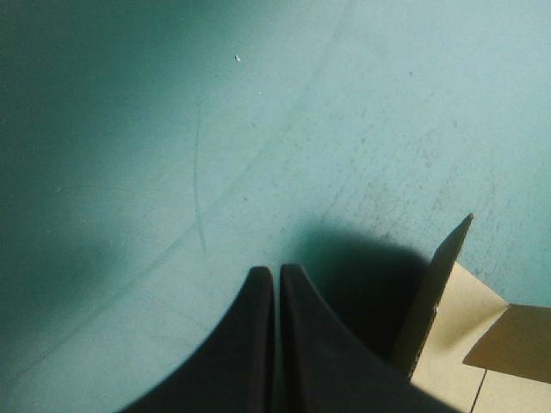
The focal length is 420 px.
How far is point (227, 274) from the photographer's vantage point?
27.5 centimetres

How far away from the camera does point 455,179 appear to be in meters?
0.39

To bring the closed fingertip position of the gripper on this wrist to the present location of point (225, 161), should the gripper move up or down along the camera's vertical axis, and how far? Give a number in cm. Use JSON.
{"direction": "up", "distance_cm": 4.7}

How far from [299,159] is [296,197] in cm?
2.8

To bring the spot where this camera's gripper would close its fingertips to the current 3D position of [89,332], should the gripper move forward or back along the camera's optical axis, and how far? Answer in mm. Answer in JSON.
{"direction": "forward", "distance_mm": 113}

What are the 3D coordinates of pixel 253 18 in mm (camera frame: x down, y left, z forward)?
(-119, 13, 304)

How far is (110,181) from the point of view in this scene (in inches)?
9.68

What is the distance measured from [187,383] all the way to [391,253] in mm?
300

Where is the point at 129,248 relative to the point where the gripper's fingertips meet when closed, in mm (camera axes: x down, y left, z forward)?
(5, 84, 127)

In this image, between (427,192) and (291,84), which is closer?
(291,84)

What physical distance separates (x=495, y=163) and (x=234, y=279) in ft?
0.97

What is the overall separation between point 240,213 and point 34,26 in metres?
0.16

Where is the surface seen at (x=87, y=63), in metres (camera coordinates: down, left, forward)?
(-0.070, 0.106, 0.246)

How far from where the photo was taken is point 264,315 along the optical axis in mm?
89

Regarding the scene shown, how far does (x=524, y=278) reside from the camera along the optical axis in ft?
1.40

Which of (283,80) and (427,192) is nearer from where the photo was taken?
(283,80)

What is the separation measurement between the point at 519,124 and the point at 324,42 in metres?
0.25

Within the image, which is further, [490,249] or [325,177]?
[490,249]

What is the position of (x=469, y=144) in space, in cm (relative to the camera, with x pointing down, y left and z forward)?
(-3.9, -18.7, 40.8)

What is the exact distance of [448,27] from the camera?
0.41 metres

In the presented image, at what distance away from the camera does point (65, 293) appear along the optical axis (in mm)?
230

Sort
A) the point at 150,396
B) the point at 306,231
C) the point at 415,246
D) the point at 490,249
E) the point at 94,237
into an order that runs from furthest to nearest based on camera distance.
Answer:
the point at 490,249, the point at 415,246, the point at 306,231, the point at 94,237, the point at 150,396

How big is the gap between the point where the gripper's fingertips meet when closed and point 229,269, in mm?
160

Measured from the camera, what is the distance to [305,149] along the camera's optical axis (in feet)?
1.03

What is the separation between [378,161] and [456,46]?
0.16 metres

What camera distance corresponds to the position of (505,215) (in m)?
0.42

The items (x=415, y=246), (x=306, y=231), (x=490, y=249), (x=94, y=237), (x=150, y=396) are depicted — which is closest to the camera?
(x=150, y=396)
